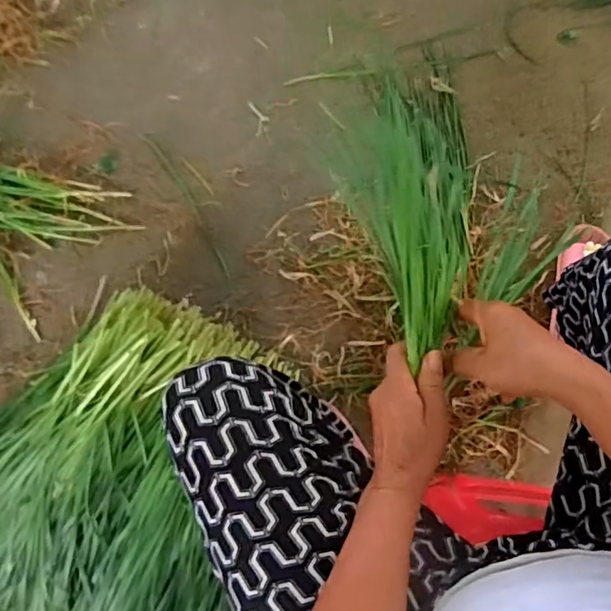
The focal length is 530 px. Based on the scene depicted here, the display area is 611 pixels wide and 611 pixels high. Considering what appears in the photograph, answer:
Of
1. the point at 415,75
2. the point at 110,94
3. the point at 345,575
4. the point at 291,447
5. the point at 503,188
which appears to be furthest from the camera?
the point at 110,94

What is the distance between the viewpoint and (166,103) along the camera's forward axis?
1037mm

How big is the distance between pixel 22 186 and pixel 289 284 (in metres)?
0.478

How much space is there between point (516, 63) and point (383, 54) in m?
0.255

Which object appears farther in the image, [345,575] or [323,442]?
[323,442]

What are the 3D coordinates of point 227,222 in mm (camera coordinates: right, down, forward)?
(-114, -142, 953)

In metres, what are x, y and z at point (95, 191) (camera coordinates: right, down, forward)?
(-0.331, -0.194, 1.007)

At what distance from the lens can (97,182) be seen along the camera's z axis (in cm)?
101.1

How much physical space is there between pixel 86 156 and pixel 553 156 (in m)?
0.818

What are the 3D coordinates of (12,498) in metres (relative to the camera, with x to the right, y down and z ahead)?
(-0.340, 0.236, 0.765)

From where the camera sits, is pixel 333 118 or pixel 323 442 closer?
pixel 323 442

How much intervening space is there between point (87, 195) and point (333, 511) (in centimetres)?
77.4

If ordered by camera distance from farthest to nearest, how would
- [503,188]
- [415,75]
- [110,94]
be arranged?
1. [110,94]
2. [415,75]
3. [503,188]

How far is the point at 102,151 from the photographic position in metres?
1.032

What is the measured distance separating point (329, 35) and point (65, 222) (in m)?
0.575

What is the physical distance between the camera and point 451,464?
0.755 m

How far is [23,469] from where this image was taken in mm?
756

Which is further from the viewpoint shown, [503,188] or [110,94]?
[110,94]

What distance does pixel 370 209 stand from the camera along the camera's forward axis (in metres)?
0.906

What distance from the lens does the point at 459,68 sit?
95.6 cm

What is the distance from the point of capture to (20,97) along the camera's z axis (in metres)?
1.095

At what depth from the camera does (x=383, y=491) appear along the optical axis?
0.402 meters

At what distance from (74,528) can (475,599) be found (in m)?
0.584
